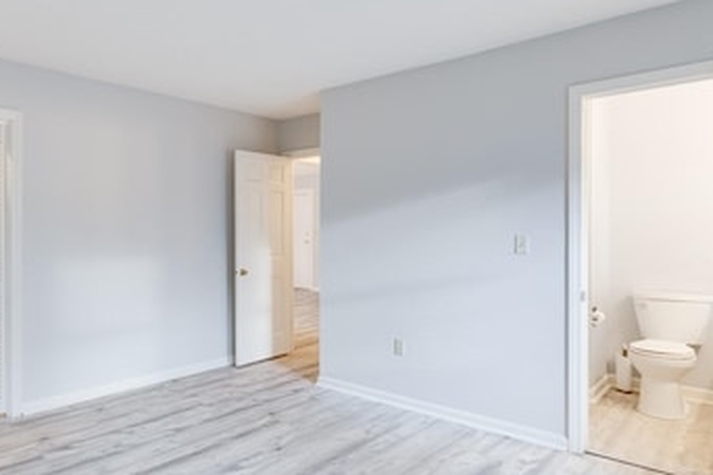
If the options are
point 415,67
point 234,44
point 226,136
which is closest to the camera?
point 234,44

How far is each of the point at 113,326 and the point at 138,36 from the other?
2.23 m

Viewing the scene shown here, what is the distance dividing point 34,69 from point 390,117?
2.63 m

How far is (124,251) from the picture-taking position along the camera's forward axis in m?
3.95

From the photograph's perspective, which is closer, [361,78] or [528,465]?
[528,465]

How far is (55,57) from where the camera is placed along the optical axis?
321 cm

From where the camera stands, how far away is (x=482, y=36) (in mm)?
3402

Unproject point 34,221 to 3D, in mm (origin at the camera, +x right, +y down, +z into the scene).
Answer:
(-2313, -115, 3350)

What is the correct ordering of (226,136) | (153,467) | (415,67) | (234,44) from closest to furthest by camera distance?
(153,467) < (234,44) < (415,67) < (226,136)

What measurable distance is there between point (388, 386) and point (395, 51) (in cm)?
242

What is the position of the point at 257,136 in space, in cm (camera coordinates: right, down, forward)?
(-106, -103, 524)

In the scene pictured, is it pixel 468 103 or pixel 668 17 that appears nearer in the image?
pixel 668 17

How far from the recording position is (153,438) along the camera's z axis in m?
3.06

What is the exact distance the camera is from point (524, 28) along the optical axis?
3308 mm

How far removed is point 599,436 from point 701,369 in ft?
4.60

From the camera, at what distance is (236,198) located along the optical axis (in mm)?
4774

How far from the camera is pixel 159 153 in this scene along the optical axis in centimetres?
423

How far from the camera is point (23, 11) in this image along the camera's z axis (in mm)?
2500

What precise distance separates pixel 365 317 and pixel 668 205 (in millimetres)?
2513

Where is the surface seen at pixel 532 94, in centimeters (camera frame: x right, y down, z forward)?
(102, -88, 351)

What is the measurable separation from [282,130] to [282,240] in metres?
1.17

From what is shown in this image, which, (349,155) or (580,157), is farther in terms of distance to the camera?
(349,155)

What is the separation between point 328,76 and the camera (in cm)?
402
